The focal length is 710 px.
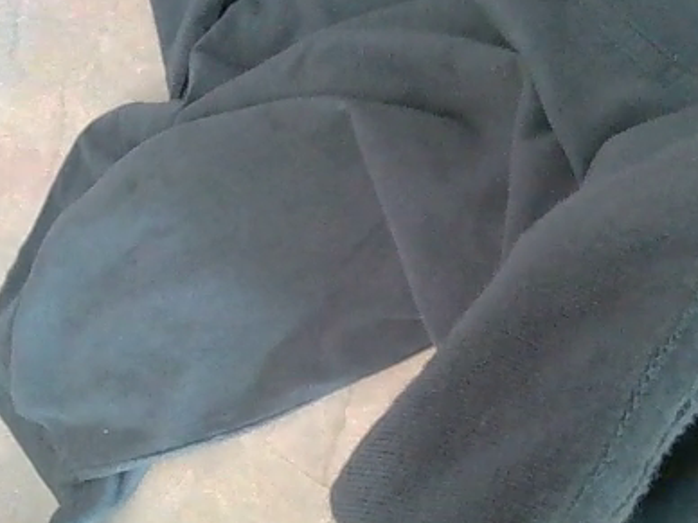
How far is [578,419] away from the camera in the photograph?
0.279 feet

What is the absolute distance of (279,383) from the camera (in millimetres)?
343

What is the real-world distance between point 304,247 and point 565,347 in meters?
0.232

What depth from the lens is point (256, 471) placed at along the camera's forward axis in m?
0.364

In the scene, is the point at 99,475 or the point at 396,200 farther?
the point at 99,475

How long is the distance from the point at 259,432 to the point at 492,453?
11.41 inches

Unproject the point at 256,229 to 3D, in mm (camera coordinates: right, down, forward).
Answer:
(-41, -14, 325)

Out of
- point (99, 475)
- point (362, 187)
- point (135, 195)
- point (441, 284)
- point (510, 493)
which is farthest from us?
point (99, 475)

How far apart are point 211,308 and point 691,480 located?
24.3cm

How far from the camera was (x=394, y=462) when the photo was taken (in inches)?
3.41

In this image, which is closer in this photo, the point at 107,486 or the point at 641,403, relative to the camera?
the point at 641,403

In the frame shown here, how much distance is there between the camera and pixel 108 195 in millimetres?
362

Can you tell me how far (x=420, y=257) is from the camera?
27.0 cm

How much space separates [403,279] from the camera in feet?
0.953

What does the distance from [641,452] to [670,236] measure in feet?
0.096

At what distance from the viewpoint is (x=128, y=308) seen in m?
0.378

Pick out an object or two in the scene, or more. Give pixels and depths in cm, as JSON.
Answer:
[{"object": "t-shirt", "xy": [366, 229], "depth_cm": 29.9}]

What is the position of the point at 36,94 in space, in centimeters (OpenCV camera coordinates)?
(-20.3, -10.8, 48.3)
